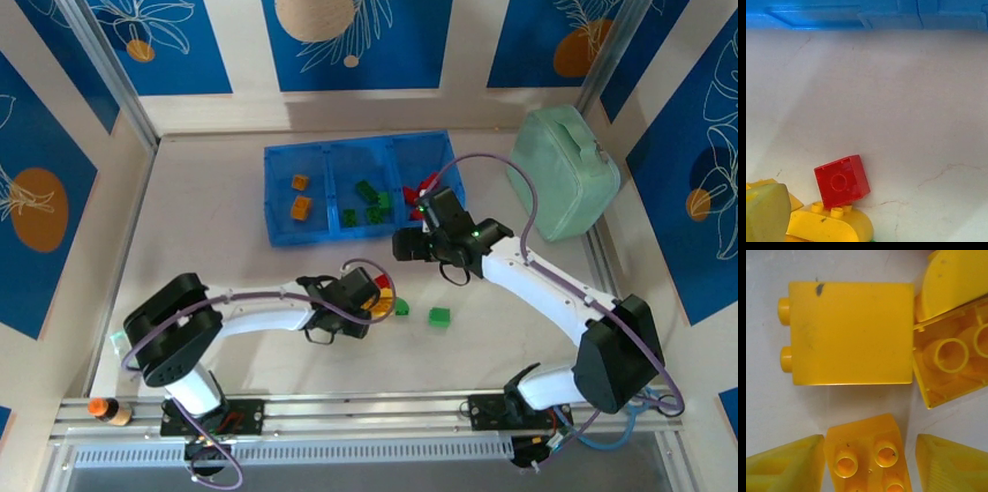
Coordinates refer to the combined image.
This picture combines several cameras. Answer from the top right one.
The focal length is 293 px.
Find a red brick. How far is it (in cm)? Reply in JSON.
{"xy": [842, 180], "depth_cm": 21.7}
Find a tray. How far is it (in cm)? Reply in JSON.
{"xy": [886, 17], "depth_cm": 19.5}
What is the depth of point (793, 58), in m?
0.264
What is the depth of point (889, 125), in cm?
23.7
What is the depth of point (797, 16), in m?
0.217
